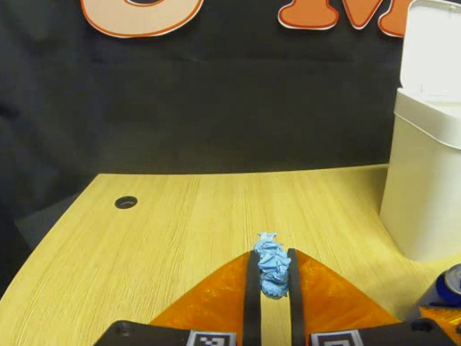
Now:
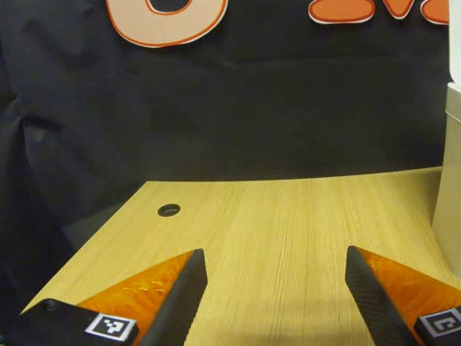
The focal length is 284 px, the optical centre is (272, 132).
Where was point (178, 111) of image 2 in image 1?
[139, 103]
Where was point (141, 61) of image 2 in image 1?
[106, 51]
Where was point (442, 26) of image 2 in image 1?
[397, 38]
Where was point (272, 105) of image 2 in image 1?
[232, 101]
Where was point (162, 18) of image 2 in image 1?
[136, 9]
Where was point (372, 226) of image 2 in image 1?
[325, 216]
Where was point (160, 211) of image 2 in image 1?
[117, 203]
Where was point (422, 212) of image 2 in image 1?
[369, 203]
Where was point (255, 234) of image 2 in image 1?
[215, 225]
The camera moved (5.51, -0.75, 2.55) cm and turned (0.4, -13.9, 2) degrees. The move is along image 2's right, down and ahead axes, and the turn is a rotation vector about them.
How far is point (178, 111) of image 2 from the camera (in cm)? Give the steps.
Match in image 1: (139, 103)
Lens distortion: too large to triangulate
Depth by eye ≈ 55.9 cm
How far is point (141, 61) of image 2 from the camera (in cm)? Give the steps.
Match in image 1: (106, 51)
Lens distortion: too large to triangulate
Depth by eye ≈ 50.9 cm
